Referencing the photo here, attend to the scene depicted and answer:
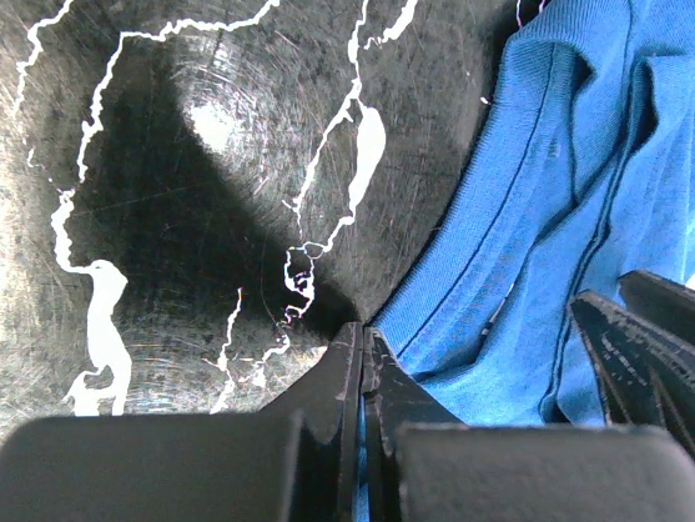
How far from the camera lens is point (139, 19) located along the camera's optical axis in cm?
9.5

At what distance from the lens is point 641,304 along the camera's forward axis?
0.611ft

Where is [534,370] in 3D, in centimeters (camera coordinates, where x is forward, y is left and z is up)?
(19.2, -7.6, -4.4)

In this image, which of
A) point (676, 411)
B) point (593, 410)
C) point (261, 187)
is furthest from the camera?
point (593, 410)

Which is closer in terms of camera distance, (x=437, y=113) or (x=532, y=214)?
(x=437, y=113)

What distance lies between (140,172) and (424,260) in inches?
3.31

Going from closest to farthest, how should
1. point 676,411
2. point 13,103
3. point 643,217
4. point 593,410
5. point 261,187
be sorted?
point 13,103 < point 261,187 < point 676,411 < point 643,217 < point 593,410

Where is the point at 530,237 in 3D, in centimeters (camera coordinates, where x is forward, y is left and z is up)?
(16.5, -6.3, 0.8)

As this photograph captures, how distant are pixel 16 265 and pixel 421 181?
100 mm

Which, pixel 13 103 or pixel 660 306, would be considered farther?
pixel 660 306

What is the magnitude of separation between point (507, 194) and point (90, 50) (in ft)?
0.384

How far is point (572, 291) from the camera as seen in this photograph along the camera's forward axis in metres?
0.185

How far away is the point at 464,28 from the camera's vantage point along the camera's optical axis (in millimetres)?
126

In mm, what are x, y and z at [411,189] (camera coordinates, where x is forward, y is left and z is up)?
(139, -18, 20)

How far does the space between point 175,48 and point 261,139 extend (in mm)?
25

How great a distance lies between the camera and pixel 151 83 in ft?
0.329

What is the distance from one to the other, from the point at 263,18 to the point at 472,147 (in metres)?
0.069

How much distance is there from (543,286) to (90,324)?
146mm

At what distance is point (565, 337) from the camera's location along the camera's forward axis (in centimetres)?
19.4

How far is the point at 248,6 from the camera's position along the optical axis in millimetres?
103

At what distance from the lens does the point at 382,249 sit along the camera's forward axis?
144 millimetres

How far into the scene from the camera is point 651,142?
0.160 meters
